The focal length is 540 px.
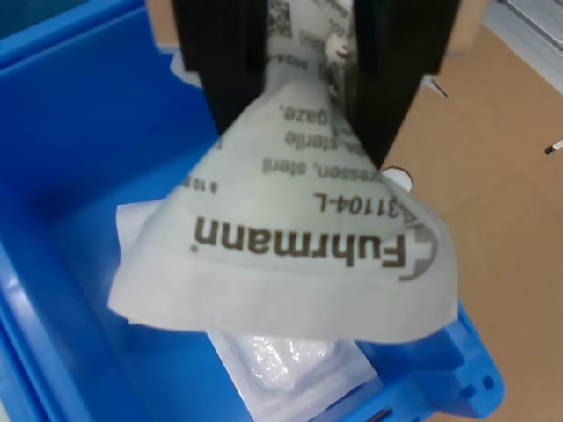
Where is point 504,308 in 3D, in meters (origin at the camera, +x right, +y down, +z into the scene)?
(0.136, 0.061, 0.339)

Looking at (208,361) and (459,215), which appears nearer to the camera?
(208,361)

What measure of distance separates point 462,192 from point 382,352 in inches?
6.40

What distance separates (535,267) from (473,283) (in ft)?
0.138

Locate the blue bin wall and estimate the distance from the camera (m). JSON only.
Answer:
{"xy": [79, 176], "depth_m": 0.318}

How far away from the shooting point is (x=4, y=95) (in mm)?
236

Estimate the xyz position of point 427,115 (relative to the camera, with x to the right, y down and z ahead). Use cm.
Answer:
(10.9, -7.2, 41.3)

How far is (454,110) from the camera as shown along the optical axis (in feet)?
1.363

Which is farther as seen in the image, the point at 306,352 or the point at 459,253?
the point at 459,253

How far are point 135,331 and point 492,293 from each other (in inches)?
8.58

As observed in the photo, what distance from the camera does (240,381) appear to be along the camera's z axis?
28.6cm

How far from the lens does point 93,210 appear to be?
0.333 meters

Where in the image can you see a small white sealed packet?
(290, 255)

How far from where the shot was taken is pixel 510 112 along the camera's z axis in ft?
1.356

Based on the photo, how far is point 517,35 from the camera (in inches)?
17.79

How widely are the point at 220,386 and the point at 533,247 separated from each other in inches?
8.62

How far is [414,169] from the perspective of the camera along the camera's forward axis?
390 millimetres

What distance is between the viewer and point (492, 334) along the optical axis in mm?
331
